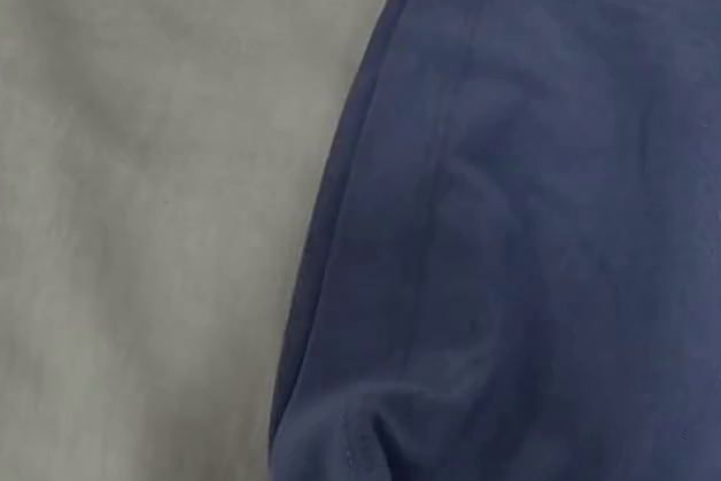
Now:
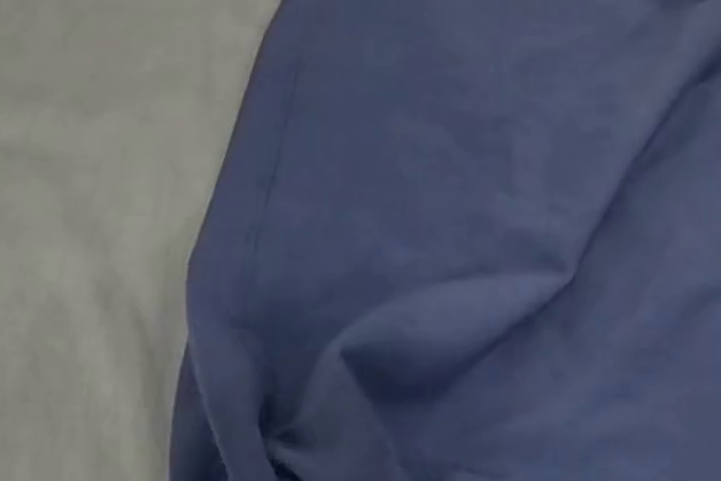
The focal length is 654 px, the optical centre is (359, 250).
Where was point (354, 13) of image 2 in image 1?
out of view
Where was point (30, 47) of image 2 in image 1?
out of view
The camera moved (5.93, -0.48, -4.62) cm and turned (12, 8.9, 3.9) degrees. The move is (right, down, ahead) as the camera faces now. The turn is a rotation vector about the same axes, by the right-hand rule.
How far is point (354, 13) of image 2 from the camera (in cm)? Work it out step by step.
In image 1: out of view, so can't triangulate
Depth by eye ≈ 31.7 cm
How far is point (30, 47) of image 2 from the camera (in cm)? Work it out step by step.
In image 1: out of view, so can't triangulate
Depth by eye ≈ 27.3 cm
